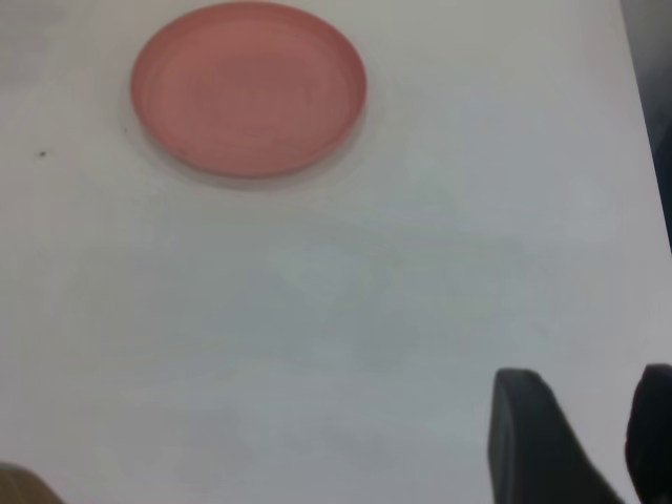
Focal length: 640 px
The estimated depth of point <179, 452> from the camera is 42cm.
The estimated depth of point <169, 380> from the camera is 44cm.
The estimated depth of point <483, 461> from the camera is 42cm.
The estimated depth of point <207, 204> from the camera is 51cm.
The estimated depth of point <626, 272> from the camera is 50cm.
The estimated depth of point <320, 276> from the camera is 49cm.
